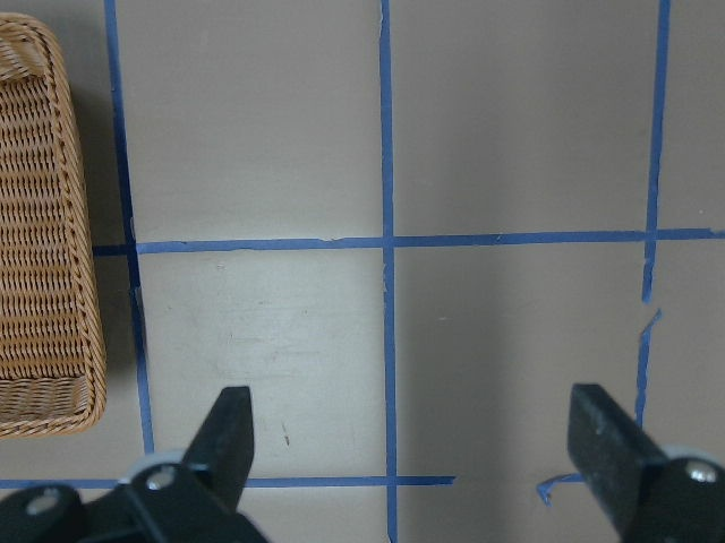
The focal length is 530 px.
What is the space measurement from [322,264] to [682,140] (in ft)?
1.11

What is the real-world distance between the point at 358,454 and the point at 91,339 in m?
0.26

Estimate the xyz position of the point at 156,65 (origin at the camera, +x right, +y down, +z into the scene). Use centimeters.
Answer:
(-18.8, -17.9, 46.2)

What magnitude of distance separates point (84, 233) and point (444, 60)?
1.092 ft

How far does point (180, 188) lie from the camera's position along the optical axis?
478mm

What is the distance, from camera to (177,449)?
0.52m

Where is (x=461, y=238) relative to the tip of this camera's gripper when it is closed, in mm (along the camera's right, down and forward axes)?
(70, -67, 323)

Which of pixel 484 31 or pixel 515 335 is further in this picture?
pixel 515 335

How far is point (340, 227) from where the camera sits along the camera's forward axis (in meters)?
0.48

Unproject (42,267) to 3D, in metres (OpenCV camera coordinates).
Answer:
(-0.298, -0.002, 0.479)

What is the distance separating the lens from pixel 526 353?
1.632 feet

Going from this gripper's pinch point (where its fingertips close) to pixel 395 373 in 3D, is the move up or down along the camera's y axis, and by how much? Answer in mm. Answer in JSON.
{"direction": "down", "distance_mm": 60}

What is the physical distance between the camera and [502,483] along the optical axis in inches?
20.37

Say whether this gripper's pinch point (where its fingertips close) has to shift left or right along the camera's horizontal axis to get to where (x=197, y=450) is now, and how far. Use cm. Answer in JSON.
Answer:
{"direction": "left", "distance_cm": 4.8}

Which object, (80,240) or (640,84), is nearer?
(80,240)

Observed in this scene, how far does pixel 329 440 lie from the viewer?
1.685 ft

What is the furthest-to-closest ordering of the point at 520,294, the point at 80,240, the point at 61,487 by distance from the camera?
the point at 520,294 > the point at 80,240 > the point at 61,487

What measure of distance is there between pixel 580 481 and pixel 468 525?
0.387ft

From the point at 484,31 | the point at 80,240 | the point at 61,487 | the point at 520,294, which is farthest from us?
the point at 520,294

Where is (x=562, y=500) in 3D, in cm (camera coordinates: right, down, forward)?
(18.7, 22.7, 51.9)

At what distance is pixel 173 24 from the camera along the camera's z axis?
17.96 inches

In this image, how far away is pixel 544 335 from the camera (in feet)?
1.62

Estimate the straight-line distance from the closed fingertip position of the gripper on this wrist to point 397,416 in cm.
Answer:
36.5

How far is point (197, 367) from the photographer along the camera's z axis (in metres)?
0.51

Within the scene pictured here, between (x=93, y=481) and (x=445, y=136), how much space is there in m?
0.48

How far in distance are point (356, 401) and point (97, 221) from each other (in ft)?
0.96

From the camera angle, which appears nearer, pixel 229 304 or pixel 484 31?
pixel 484 31
